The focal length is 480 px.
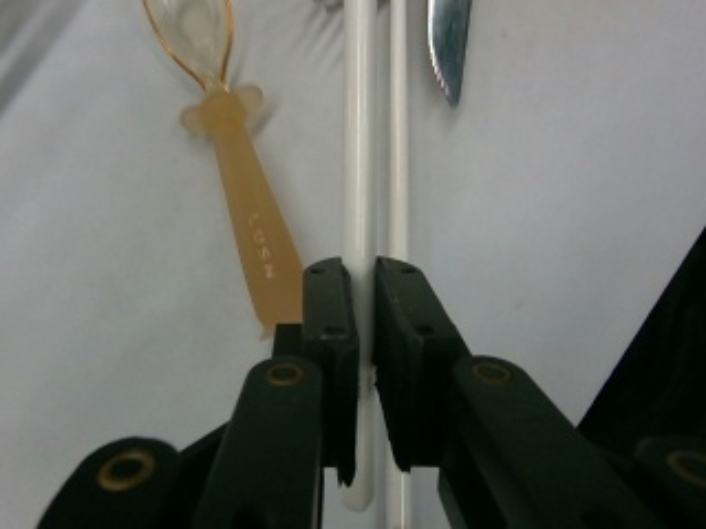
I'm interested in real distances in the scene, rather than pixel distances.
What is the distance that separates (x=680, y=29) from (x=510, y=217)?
0.09 m

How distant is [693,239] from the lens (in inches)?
6.27

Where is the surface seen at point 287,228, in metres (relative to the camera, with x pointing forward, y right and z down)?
(0.153, -0.021, -0.012)

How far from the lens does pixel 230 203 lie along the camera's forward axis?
5.55 inches

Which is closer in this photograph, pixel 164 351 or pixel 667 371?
pixel 164 351

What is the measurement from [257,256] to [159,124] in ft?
0.20

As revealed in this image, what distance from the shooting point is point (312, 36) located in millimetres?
160

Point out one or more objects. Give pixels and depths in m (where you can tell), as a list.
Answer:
- tan spoon (241, 208): 0.140 m
- white chopstick (356, 166)

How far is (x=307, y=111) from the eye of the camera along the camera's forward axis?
0.16 m

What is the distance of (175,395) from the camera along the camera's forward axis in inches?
5.73

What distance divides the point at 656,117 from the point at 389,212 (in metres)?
0.09

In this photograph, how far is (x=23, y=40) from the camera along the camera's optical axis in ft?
0.51

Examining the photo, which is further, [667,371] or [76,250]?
[667,371]

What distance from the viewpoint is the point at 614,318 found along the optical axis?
6.12 inches

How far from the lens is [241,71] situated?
0.16 metres

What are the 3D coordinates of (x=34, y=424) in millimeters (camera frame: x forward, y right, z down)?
(142, -100, 50)
